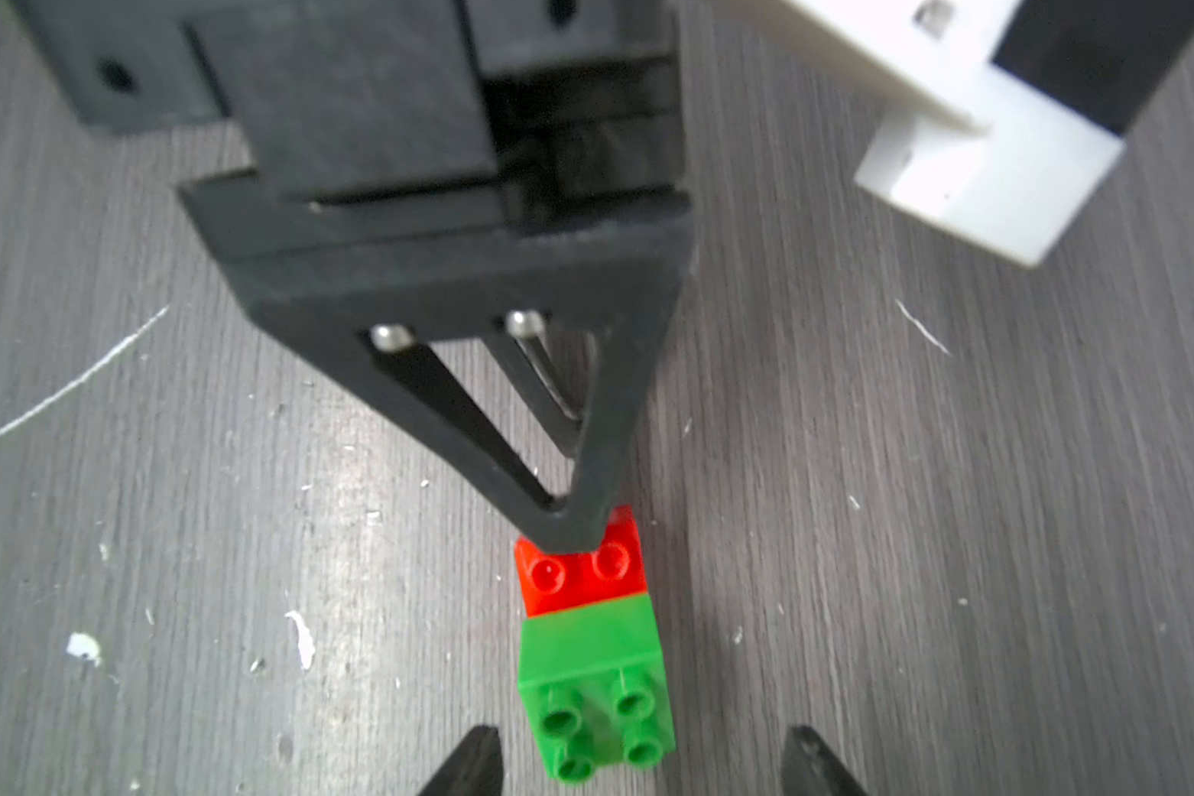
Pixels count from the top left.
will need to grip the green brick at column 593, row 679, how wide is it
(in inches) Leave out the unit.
1.2
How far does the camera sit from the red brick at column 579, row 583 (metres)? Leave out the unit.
0.127
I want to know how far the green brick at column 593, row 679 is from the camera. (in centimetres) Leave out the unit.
11.0
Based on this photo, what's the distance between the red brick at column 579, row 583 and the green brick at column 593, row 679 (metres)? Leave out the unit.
0.024
